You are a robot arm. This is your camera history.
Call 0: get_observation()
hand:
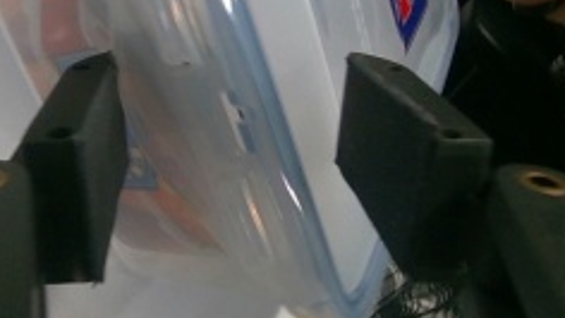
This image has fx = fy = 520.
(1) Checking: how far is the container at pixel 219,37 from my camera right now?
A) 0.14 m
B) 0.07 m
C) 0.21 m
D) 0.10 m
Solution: D)
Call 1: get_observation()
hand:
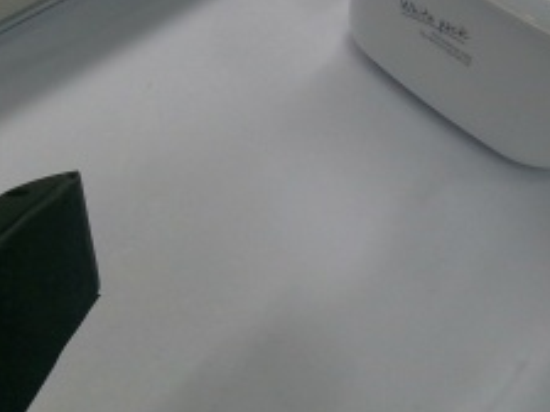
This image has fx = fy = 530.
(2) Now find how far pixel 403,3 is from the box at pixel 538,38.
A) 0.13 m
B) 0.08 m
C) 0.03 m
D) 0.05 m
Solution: D)
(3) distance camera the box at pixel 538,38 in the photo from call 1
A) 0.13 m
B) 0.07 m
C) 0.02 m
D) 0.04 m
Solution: A)
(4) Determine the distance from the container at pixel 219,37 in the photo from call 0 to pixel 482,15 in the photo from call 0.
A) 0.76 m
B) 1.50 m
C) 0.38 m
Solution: C)
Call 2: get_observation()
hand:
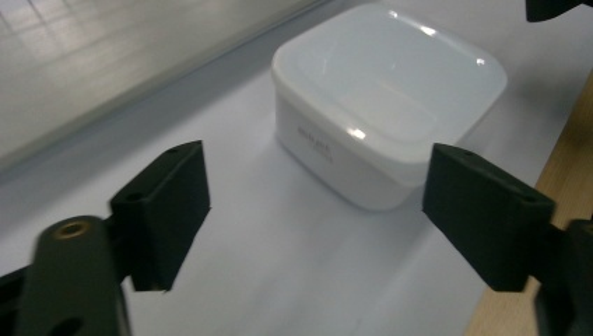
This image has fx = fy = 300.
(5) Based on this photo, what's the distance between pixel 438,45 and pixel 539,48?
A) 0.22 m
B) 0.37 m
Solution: A)
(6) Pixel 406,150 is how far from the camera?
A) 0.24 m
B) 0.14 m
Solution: B)
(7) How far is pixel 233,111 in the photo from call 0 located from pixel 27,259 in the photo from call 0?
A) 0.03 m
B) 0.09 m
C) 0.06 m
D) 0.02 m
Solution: C)
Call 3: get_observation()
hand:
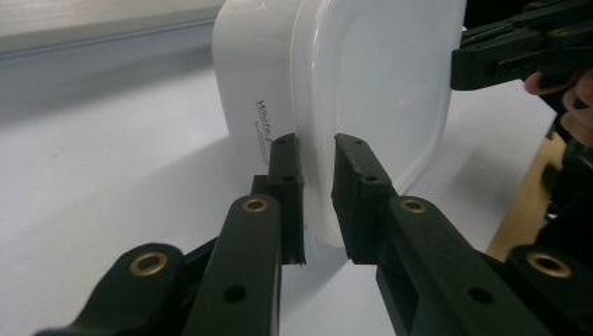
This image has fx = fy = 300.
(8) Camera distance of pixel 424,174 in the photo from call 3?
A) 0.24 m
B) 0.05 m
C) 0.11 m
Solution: A)
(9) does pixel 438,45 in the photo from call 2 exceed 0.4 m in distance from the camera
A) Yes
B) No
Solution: B)
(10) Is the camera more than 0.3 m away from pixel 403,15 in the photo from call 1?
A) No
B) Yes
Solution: A)
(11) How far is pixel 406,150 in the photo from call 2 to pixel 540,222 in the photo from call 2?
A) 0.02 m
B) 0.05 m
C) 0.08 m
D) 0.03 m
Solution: C)
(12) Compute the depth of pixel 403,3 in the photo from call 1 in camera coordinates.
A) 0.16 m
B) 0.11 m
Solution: A)
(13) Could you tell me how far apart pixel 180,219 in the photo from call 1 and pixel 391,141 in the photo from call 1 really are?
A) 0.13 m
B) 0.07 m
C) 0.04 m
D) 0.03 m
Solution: B)
